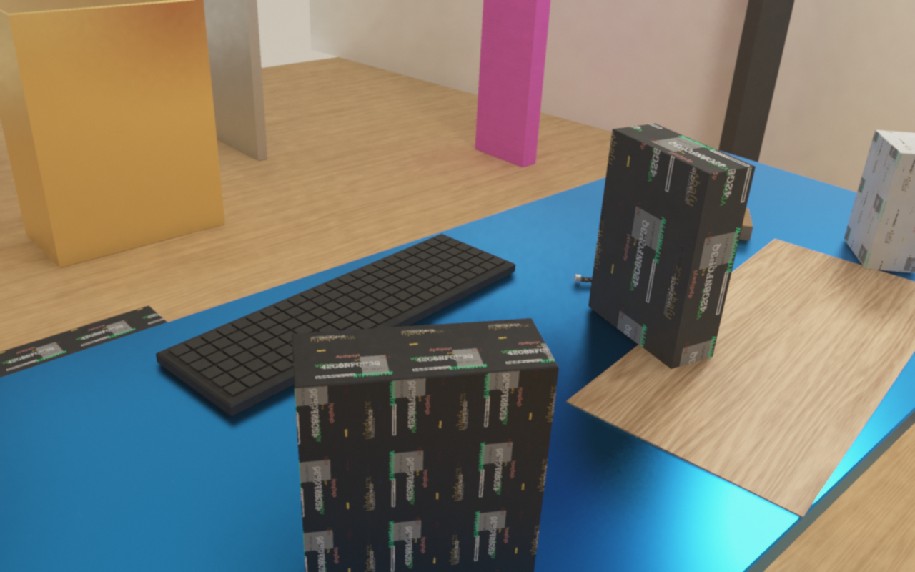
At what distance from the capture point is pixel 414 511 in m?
0.54

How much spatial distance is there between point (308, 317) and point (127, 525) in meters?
0.32

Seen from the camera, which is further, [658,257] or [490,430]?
[658,257]

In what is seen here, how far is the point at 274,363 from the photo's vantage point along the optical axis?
828mm

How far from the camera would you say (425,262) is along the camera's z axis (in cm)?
104.4

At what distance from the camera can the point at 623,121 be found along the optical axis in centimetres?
440.6

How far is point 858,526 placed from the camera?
6.141 ft

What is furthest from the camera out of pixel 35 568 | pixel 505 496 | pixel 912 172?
pixel 912 172

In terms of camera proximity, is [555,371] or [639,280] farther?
[639,280]

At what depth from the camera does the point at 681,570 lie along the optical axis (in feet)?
2.08

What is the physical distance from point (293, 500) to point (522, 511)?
221 millimetres

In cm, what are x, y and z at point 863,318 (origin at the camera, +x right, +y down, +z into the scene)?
(49.2, 3.9, 99.7)

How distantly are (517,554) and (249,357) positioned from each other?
382 mm

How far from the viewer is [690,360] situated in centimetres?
88.7

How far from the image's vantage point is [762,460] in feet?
2.46

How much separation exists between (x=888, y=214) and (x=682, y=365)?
42.1 centimetres

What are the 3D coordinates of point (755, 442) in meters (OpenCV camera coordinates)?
(0.280, 0.147, 0.775)
